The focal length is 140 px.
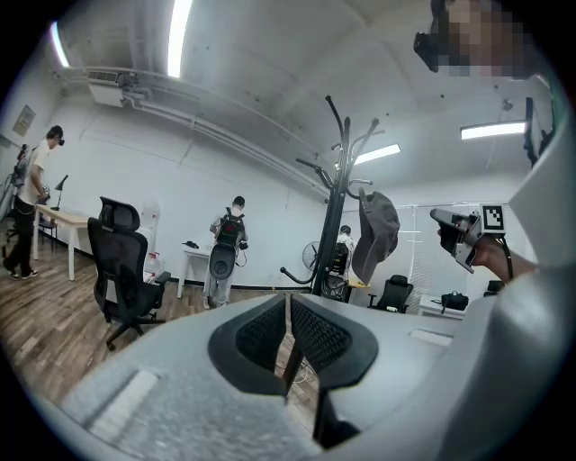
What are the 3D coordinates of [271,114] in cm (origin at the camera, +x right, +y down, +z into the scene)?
(-38.8, -260.9, 257.5)

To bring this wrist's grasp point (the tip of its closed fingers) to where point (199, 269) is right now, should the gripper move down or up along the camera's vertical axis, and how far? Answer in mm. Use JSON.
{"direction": "down", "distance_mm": 749}

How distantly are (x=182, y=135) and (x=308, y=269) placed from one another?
14.632ft

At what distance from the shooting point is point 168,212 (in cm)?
203.2

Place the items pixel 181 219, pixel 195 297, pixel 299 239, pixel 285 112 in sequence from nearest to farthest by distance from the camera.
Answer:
pixel 195 297 < pixel 181 219 < pixel 285 112 < pixel 299 239

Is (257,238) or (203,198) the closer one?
(203,198)

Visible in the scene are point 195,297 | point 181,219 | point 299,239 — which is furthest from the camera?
point 299,239

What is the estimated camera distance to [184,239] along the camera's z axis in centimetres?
219.2

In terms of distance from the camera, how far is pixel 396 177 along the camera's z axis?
8.792ft

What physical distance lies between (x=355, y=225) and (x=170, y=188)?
4135mm

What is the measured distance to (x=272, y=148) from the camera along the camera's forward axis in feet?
9.317

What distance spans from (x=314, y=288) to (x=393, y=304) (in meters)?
2.503

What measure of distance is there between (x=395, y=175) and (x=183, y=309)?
4.860m

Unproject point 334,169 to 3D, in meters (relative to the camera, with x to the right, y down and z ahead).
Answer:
(1.275, -1.630, 3.497)

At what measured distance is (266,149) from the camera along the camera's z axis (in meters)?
2.770

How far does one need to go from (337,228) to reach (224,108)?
3.249 metres

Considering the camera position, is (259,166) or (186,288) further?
(259,166)

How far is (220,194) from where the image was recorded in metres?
2.564

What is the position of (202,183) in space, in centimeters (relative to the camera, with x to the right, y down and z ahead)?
(-169.2, -89.8, 237.2)

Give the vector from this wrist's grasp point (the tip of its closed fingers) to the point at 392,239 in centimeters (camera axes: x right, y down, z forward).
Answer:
(29.7, -2.2, 23.1)

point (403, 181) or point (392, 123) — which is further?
point (403, 181)

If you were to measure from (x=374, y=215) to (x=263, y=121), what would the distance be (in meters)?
3.121

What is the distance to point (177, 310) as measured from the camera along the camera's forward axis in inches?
52.28

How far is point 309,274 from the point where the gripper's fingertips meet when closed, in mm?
3904

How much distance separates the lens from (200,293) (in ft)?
6.568

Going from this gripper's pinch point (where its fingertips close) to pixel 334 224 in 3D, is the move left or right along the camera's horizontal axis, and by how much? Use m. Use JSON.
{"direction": "right", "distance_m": 0.148}

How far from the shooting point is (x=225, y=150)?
2577 millimetres
